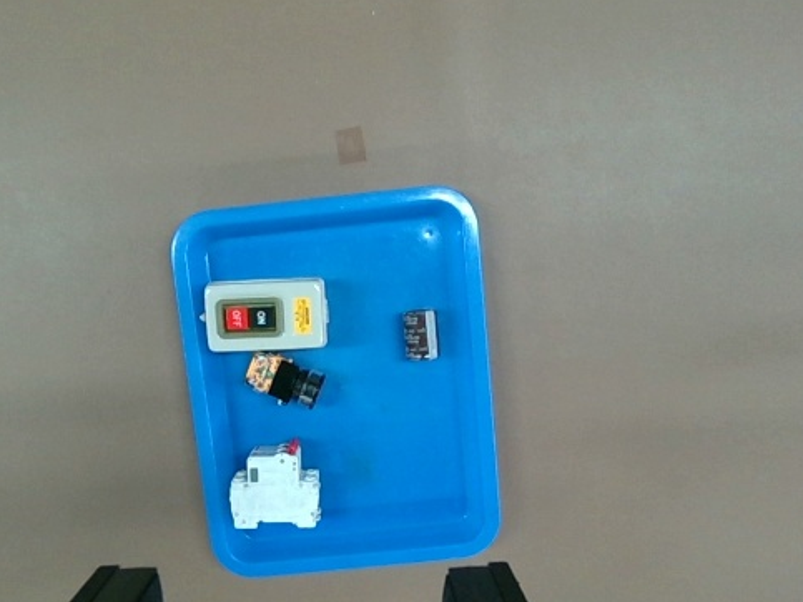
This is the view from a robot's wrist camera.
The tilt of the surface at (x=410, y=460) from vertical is 89°.
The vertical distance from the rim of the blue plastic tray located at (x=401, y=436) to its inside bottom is 30 millimetres.
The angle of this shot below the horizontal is 85°.
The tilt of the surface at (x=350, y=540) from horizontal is 53°.
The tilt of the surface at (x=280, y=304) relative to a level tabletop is 6°.
